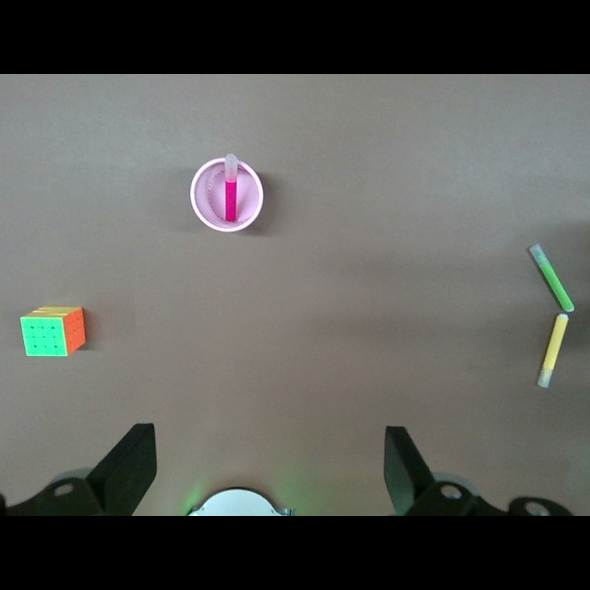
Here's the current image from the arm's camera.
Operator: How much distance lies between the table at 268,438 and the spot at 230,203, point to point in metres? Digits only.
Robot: 0.409
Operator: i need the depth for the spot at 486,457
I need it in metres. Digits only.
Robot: 0.713
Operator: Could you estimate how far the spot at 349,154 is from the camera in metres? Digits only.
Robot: 0.574
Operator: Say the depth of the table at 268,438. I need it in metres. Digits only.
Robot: 0.684
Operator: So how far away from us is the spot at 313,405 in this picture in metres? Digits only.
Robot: 0.671
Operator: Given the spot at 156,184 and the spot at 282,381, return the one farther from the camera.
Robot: spot at 282,381
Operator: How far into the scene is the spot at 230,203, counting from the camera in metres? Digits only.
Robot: 0.539
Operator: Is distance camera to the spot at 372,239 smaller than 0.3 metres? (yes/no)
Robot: no
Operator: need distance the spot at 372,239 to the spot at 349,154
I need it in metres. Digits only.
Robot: 0.131
